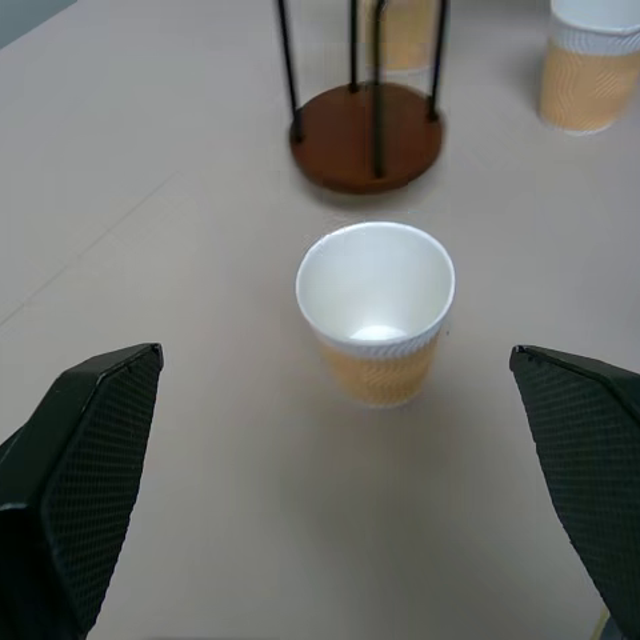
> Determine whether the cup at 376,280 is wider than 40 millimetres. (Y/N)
Y.
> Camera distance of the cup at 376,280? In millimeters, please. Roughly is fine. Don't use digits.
Two hundred eighty-five millimetres.
